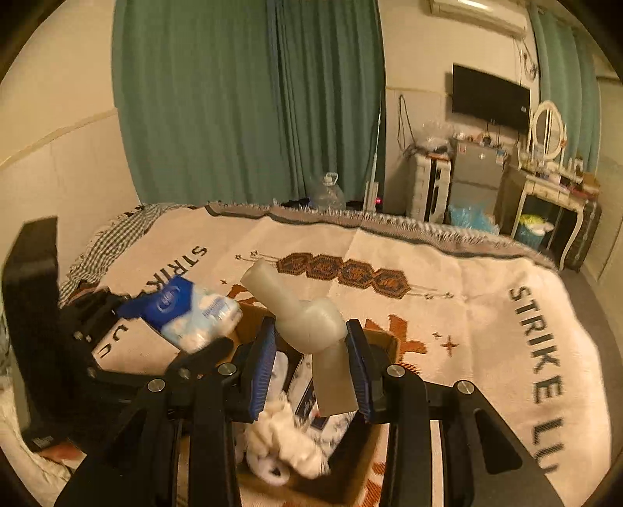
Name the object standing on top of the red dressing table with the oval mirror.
The dressing table with the oval mirror is white or cream, not red, and the mirror itself stands on top of it.
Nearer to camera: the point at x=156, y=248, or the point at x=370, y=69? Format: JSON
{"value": "point at x=156, y=248"}
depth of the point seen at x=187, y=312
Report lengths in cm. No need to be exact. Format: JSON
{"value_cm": 16}
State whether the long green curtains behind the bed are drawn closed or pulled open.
Drawn closed
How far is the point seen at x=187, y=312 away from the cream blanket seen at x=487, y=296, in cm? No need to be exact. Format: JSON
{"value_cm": 45}
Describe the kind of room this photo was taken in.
It is a bedroom, with a large bed in the middle and furniture along the far wall.
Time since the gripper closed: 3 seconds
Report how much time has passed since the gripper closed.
3 seconds
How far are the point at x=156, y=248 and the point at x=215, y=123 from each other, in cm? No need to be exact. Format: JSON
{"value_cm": 111}
